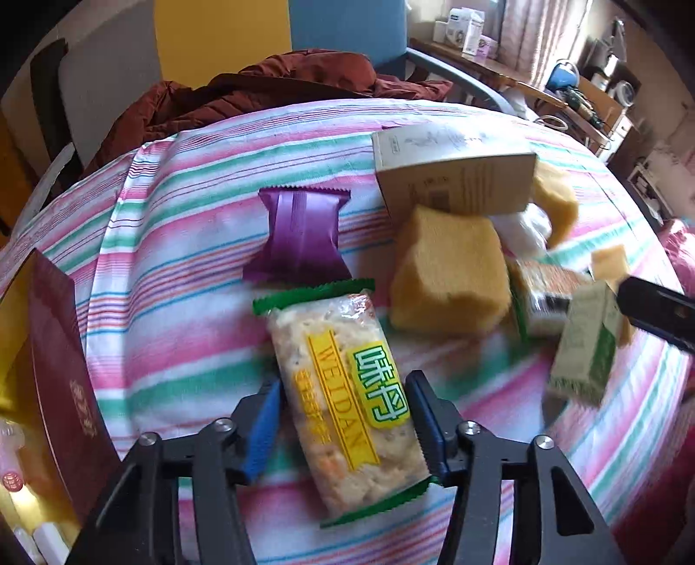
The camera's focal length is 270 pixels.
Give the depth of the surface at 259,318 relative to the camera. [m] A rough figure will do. About 0.13 metres from the camera.
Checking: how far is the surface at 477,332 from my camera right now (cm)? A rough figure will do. 13 centimetres or so.
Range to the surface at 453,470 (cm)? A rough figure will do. About 6 centimetres.
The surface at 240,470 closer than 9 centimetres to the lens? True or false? true
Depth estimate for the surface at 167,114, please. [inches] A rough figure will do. It's roughly 11 inches from the lens.
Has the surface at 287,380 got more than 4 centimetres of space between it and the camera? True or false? true
